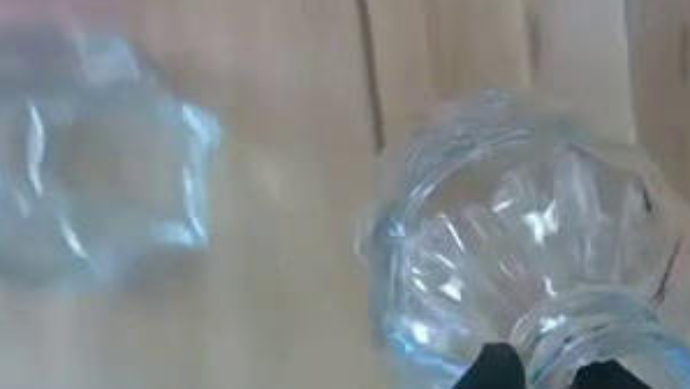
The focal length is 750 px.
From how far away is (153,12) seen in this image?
0.22 meters

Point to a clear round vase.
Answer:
[519,267]

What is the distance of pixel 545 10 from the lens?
0.33 metres

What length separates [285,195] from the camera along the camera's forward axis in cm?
20.6

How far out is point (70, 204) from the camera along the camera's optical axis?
222mm

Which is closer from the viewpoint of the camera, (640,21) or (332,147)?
(332,147)

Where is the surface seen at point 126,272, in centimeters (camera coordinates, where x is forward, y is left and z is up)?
(21.7, 5.8, -2.2)

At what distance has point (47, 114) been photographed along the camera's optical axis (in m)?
0.23

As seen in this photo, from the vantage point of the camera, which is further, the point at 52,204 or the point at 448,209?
the point at 52,204

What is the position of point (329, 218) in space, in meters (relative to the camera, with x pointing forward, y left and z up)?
(0.202, 0.003, -0.007)

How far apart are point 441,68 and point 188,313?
0.596ft

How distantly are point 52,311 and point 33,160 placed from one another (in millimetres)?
42

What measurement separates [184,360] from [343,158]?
0.229 ft

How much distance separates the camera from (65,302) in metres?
0.22

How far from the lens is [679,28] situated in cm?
31.6

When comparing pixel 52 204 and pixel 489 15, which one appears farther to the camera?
pixel 489 15

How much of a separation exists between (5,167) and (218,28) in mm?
71

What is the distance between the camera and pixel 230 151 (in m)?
0.21
